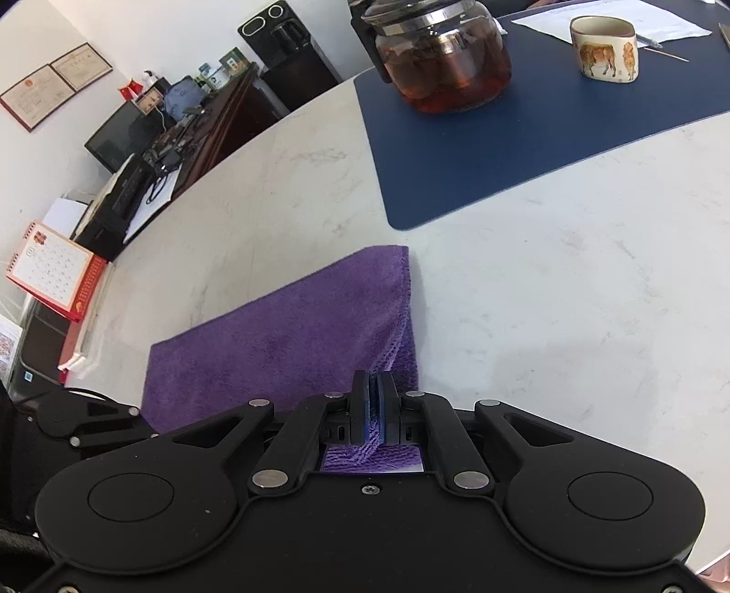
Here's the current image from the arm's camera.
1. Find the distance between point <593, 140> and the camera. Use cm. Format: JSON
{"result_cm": 20.8}
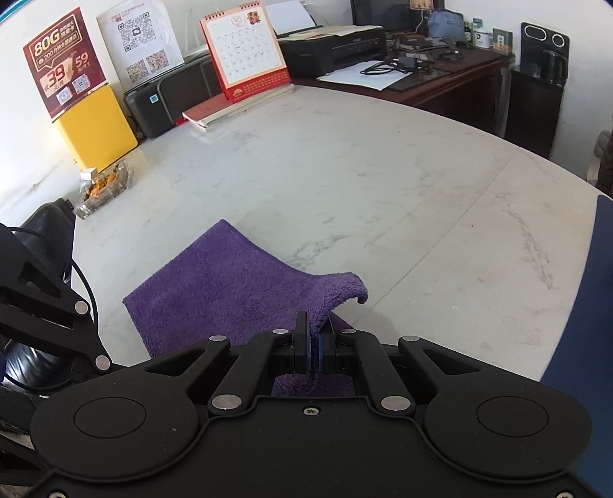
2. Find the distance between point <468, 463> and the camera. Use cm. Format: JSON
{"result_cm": 3.4}
